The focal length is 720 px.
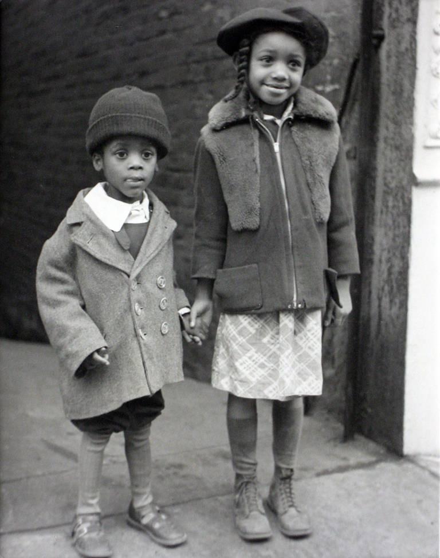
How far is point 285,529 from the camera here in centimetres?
262

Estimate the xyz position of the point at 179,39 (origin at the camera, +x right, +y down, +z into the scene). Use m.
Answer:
(-0.25, -1.48, 4.41)

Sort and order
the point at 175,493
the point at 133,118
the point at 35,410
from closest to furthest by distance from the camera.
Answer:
the point at 133,118
the point at 175,493
the point at 35,410

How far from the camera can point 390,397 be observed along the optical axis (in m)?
3.25

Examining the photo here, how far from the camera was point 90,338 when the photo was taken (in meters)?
2.29

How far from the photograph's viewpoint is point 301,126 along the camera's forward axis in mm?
2561

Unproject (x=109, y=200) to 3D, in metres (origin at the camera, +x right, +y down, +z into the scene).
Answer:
(-0.37, -0.27, 2.42)

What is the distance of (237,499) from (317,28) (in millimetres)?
1729

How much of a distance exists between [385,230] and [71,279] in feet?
4.97

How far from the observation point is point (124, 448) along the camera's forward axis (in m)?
3.47

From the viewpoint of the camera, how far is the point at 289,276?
2.49 metres

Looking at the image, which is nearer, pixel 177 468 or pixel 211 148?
pixel 211 148

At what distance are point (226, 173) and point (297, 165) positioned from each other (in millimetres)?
252

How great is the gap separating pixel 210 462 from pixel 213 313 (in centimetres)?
122

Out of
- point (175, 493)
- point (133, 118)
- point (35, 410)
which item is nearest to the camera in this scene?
point (133, 118)

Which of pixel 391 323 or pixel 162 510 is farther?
pixel 391 323

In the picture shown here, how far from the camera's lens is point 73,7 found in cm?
520

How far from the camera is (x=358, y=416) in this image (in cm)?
345

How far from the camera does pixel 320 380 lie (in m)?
2.61

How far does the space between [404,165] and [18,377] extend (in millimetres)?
2904

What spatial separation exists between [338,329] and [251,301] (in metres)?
1.30

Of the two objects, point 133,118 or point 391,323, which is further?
point 391,323

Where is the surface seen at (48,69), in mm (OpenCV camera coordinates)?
(-1425, -1739, 5949)
